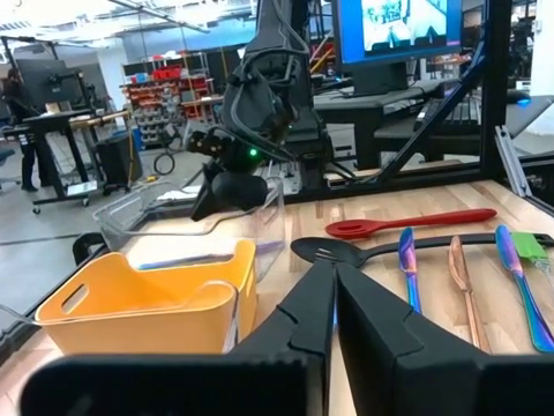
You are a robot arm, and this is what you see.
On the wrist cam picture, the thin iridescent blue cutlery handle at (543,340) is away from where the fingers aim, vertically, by 0.166m down.
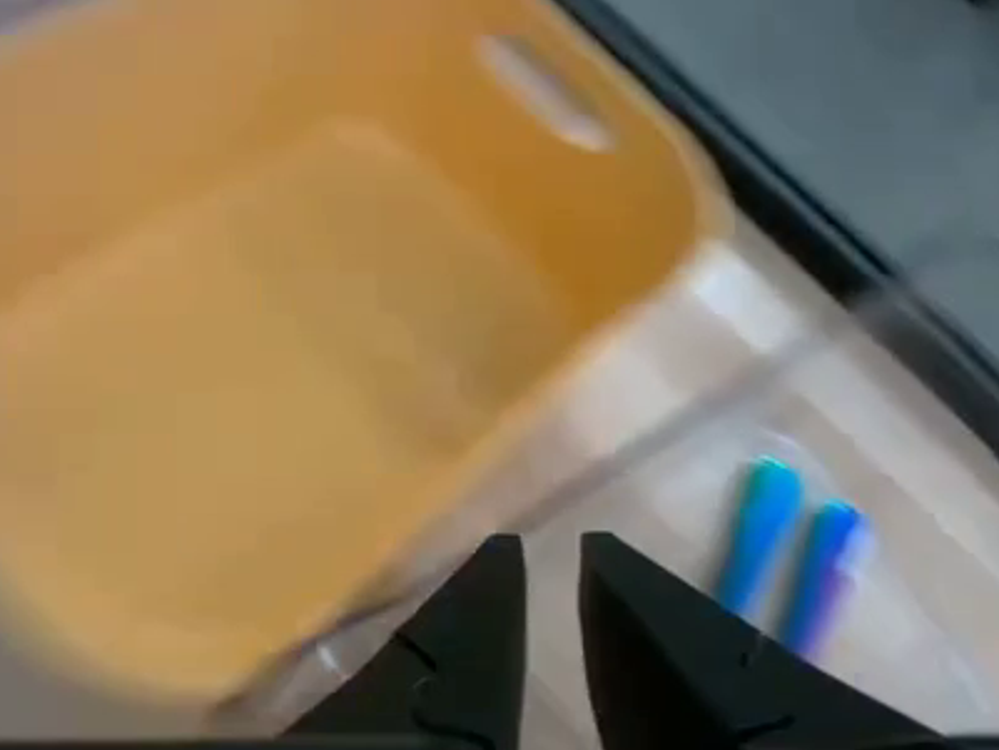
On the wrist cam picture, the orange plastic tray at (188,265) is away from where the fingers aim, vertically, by 0.019m up.
